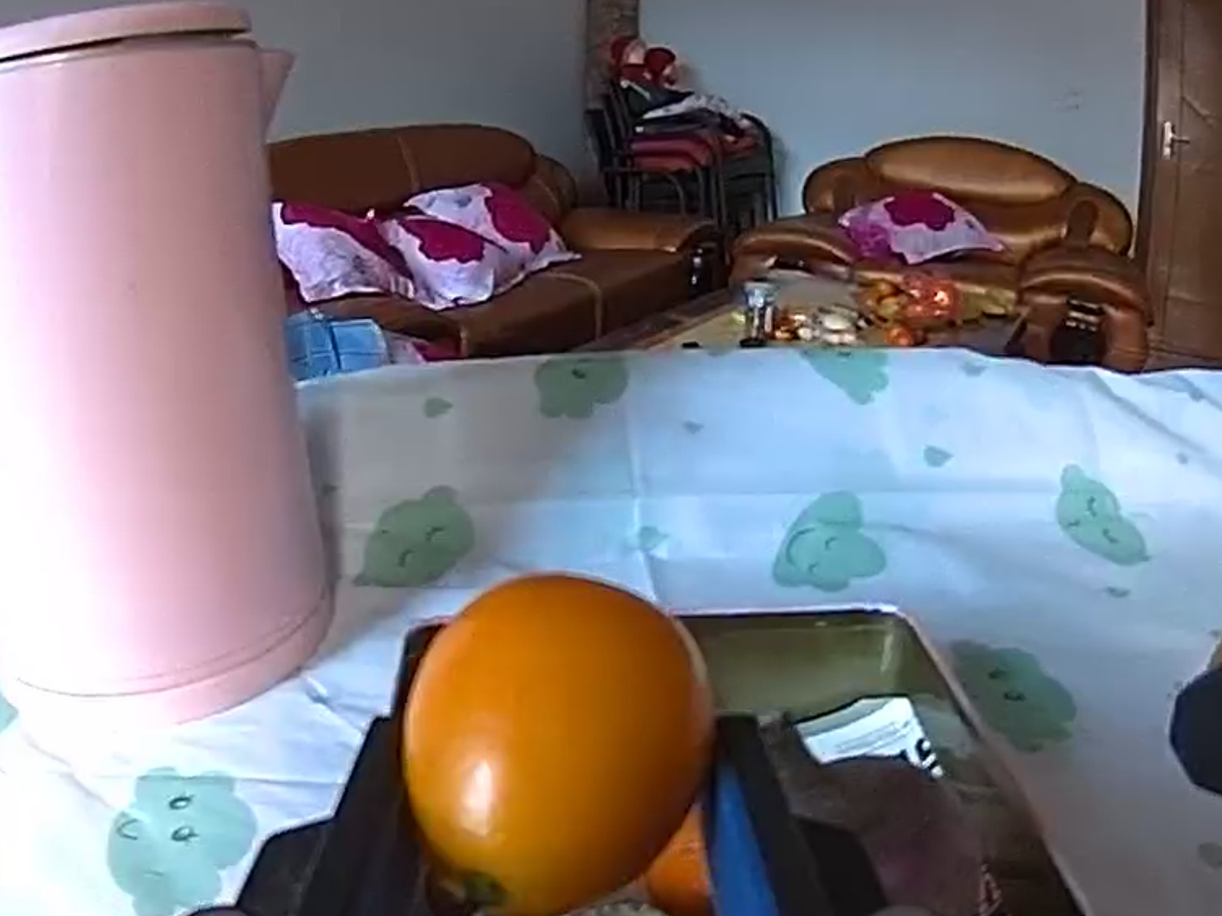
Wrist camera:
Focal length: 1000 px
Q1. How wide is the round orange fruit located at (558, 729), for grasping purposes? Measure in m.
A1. 0.033

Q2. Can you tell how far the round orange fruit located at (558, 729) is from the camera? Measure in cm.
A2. 9.9

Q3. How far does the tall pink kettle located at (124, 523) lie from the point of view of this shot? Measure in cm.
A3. 29.1

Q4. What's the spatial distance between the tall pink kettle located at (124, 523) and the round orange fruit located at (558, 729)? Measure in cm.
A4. 23.7

